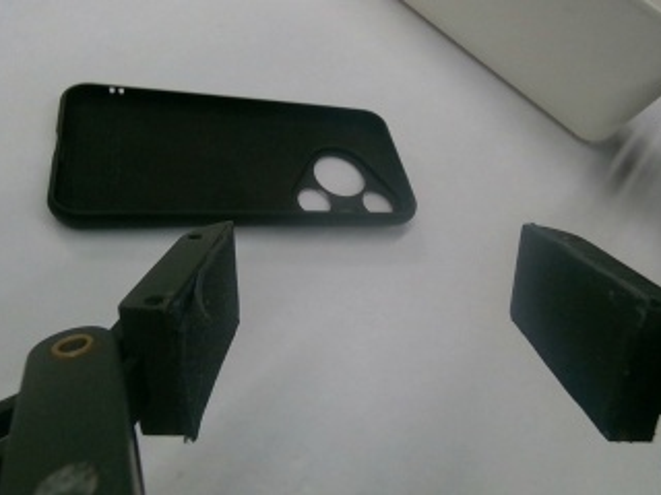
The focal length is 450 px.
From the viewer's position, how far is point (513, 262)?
251 millimetres

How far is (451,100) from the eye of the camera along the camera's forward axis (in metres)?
0.317

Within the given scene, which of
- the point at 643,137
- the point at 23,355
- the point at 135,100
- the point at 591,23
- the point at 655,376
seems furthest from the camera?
the point at 643,137

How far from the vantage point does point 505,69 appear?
1.128ft

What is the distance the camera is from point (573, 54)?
308 millimetres

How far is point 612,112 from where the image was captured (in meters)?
0.313

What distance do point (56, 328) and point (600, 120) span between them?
0.356m

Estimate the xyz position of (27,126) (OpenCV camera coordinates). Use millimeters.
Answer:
(-135, -54, 198)

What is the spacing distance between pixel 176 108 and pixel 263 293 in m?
0.111

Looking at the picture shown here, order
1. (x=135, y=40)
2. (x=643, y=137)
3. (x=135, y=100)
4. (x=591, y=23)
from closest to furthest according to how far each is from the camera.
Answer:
(x=135, y=100) < (x=135, y=40) < (x=591, y=23) < (x=643, y=137)

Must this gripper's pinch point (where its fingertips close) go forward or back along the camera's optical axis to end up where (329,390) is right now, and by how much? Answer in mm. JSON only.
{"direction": "forward", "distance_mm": 67}

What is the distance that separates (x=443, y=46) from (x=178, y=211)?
0.871ft

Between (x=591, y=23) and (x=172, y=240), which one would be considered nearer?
(x=172, y=240)

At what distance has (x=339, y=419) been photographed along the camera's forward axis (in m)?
0.174

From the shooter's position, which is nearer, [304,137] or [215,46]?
[304,137]

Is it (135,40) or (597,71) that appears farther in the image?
(597,71)

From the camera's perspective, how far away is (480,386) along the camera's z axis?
202 millimetres

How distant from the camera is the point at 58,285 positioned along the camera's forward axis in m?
0.166

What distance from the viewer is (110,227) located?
18.5 cm

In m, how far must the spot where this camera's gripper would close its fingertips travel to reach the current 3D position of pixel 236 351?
0.087

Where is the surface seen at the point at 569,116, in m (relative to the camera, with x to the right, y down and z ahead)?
(0.178, -0.098, 0.333)

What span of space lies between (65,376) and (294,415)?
11.9cm

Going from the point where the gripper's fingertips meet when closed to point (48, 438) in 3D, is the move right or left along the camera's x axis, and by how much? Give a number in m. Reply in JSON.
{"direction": "left", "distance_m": 0.042}

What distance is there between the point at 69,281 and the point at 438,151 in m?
0.215

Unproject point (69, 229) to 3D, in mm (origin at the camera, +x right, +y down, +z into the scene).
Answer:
(-105, -7, 179)

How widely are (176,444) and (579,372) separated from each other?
0.127 metres

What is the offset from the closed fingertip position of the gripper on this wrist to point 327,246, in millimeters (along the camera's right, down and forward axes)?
(-11, -3, 104)
